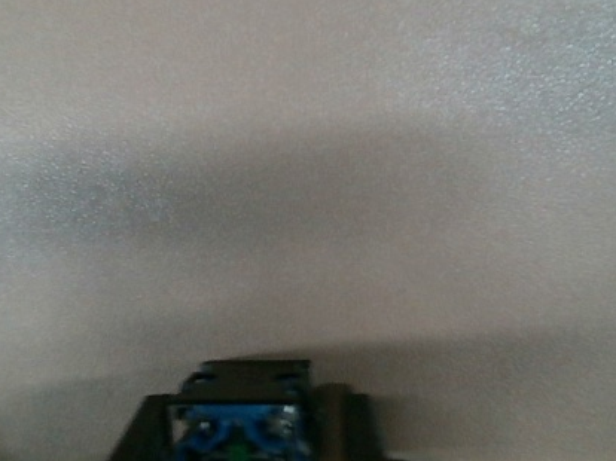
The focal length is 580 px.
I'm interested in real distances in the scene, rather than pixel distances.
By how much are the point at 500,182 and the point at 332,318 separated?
58 millimetres

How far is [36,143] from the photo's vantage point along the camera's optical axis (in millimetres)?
165

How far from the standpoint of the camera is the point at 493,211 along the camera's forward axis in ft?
0.494

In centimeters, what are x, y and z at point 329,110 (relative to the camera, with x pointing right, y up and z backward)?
(0.6, 3.2, -15.2)

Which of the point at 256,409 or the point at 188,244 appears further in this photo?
the point at 188,244

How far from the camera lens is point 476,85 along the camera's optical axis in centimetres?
14.6

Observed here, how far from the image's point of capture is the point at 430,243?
15.4 cm

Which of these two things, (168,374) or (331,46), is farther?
(168,374)

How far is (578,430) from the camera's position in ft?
0.514

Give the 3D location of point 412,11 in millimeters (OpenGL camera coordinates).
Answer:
(27, 56, -145)

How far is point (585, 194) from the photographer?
14.7cm

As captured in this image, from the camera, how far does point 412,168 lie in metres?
0.152

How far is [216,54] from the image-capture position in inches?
6.06

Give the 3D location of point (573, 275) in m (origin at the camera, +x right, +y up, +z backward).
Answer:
(0.069, -0.012, -0.150)

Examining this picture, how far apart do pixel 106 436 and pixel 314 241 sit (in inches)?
3.54

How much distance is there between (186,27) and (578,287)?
12.5cm

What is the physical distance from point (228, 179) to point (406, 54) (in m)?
0.058

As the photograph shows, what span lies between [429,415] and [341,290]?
0.043m

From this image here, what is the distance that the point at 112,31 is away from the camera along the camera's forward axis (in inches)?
6.18

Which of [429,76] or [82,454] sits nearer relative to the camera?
[429,76]
